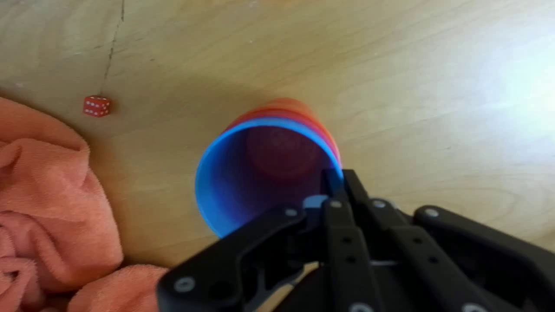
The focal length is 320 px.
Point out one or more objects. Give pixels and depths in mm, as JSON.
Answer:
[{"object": "orange cloth", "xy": [56, 203], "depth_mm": 274}, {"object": "blue cup", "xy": [259, 178], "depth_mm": 233}, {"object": "red die", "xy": [96, 105], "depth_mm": 278}]

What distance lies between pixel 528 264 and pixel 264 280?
0.264ft

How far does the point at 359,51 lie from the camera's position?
10.46 inches

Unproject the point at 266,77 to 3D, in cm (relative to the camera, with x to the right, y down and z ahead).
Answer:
(-1.1, -7.0, 27.7)

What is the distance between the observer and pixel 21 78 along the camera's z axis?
0.953 feet

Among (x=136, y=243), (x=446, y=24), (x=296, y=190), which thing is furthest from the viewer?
(x=136, y=243)

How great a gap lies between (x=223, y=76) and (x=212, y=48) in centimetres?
2.5

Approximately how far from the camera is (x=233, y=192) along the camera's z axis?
19.1 cm

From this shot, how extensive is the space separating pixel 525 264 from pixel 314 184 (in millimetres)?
139

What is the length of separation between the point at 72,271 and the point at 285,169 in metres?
0.247

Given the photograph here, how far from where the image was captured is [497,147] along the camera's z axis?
0.282m

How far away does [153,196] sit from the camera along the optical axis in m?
0.318

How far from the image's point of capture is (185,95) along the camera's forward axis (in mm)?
286

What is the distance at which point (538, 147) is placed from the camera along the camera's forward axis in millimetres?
280

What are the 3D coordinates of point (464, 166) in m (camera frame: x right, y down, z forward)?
(0.168, 0.008, 0.289)

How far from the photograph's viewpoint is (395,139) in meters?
0.286

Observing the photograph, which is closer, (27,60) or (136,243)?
(27,60)

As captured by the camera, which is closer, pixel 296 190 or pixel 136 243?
pixel 296 190
